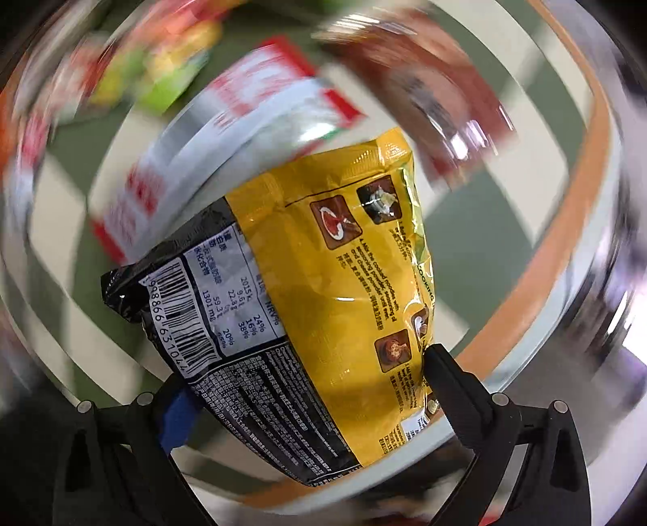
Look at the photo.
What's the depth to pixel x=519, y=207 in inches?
The range from the camera to pixel x=519, y=207 is 5.8 inches.
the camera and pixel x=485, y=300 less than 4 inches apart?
No.
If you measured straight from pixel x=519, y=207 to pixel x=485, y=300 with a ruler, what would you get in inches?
distance from pixel x=519, y=207 to pixel x=485, y=300 is roughly 3.3 inches
